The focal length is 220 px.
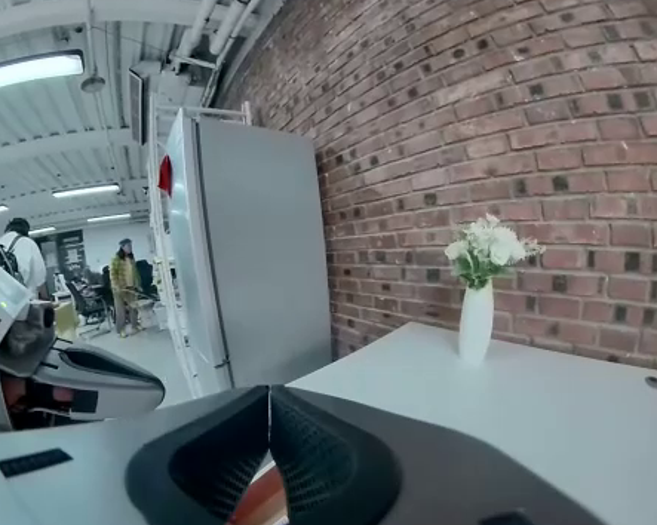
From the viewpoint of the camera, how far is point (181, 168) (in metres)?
0.585

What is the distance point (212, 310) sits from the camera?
0.627 meters

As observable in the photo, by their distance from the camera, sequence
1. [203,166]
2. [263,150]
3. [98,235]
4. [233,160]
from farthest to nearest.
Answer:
[98,235] → [263,150] → [233,160] → [203,166]

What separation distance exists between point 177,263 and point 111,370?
2.766ft

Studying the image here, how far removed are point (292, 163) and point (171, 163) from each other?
18.59 inches

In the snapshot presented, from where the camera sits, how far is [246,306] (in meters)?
0.716

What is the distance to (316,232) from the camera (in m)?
0.954

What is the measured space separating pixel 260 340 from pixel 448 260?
683 mm

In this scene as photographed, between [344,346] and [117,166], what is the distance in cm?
469.8

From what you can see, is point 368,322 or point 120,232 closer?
point 368,322

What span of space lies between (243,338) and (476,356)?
687 mm

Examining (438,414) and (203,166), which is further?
(203,166)

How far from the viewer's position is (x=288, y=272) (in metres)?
0.847

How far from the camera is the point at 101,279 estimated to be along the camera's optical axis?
298.5cm

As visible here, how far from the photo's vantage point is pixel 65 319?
45.67 inches

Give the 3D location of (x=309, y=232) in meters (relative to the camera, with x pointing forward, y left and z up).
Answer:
(0.923, 0.077, 0.125)

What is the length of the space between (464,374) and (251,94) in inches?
75.70

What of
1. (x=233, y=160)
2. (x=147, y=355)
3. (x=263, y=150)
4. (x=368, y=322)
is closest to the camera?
(x=233, y=160)

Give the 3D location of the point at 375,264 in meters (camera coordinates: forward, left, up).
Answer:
(0.898, -0.185, -0.008)

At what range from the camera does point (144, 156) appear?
288.4 centimetres

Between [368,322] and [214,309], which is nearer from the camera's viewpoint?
[214,309]

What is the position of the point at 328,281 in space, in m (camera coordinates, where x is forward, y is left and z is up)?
(1.104, -0.001, -0.090)

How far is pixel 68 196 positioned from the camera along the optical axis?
2.290m
